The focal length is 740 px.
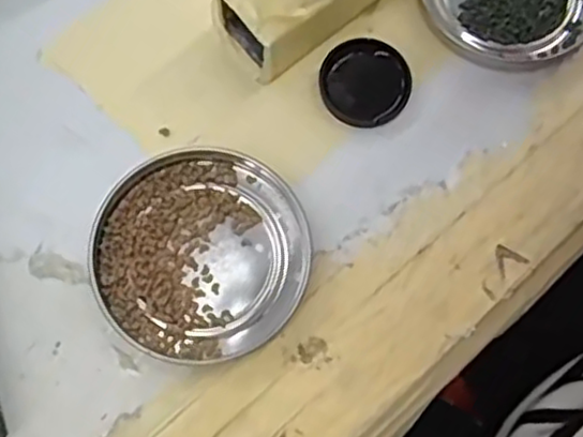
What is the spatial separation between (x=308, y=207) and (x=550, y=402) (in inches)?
7.56

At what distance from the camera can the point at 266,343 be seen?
0.273 m

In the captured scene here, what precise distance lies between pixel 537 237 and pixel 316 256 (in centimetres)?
8.5

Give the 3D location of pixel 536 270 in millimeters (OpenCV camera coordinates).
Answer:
(93, 20, 282)

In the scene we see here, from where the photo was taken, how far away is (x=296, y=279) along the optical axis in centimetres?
27.9

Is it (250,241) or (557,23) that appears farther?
(557,23)

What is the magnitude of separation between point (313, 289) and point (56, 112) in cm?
12.3

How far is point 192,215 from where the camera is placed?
0.283 metres

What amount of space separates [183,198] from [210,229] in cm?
1.6

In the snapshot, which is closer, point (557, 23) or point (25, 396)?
point (25, 396)

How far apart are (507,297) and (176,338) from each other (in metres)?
0.124

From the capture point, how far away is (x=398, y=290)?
27.9 cm

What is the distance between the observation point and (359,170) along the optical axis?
0.292m

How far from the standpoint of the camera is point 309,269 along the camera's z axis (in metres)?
0.280

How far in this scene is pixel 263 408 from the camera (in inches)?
10.45

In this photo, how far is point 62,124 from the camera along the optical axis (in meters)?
0.292

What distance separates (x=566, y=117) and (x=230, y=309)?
0.154 m

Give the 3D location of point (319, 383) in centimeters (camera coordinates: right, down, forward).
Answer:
(1.0, 6.0, 27.0)

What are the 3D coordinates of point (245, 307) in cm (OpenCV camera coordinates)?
(-1.7, 3.3, 27.6)

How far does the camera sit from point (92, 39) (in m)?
0.303
